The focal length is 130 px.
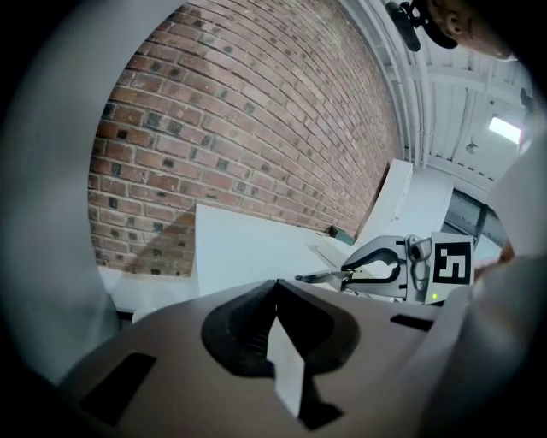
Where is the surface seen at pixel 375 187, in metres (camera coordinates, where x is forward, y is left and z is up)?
(1.365, -1.265, 0.394)

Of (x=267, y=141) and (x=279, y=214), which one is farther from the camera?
(x=279, y=214)

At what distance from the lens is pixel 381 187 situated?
1511mm

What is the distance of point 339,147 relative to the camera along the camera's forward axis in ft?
2.371

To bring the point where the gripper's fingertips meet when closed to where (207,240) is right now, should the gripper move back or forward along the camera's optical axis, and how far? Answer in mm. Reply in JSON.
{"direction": "forward", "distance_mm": 162}

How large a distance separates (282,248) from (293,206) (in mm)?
363

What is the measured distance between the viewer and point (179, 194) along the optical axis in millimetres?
399

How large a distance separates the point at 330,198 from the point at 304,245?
1.728 feet

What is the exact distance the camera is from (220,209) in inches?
20.01

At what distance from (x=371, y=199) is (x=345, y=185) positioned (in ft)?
2.760

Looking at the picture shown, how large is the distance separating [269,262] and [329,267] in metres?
0.238

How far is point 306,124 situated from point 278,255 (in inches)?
23.93

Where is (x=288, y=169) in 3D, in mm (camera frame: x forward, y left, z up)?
(603, -64, 239)

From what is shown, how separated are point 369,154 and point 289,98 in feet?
3.214

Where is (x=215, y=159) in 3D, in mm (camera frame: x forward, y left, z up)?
(420, 215, 216)

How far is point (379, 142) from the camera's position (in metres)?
0.997

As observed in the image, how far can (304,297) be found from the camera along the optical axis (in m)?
0.072

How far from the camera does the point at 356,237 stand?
5.398 feet

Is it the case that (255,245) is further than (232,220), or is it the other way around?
(232,220)

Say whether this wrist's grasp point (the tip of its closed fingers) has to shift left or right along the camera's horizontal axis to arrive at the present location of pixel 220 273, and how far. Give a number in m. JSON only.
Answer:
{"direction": "left", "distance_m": 0.104}

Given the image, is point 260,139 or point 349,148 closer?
point 260,139

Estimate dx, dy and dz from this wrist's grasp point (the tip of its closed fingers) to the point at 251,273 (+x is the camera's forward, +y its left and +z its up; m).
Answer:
(0.132, 0.055, -0.055)

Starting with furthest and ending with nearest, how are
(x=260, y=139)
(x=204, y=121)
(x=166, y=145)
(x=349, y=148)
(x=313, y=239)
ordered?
(x=349, y=148), (x=313, y=239), (x=260, y=139), (x=204, y=121), (x=166, y=145)

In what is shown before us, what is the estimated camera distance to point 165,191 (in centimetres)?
36.7

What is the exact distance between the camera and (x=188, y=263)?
525 mm

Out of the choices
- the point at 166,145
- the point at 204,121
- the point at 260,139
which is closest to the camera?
the point at 166,145

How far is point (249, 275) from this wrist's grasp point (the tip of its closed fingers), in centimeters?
14.6
